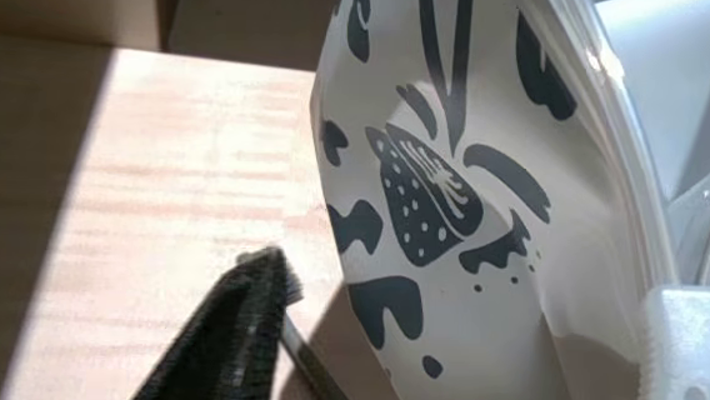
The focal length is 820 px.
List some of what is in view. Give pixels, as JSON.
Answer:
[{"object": "zip slider", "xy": [690, 384]}]

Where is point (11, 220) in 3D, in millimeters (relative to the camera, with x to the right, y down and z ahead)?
(-125, 9, 307)

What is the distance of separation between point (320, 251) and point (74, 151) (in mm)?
108

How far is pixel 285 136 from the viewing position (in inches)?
13.68

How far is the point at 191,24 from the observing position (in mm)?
1478

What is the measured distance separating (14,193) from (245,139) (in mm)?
91

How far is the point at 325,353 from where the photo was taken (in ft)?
0.895

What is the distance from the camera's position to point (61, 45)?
37.1cm

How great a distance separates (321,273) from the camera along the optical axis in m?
0.299

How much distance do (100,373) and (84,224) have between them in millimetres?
65

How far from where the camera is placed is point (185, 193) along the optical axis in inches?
12.83

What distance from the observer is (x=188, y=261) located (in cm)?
30.4

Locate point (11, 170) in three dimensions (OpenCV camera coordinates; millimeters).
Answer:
(-131, -10, 323)

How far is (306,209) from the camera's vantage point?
0.321 metres

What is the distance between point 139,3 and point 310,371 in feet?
0.591
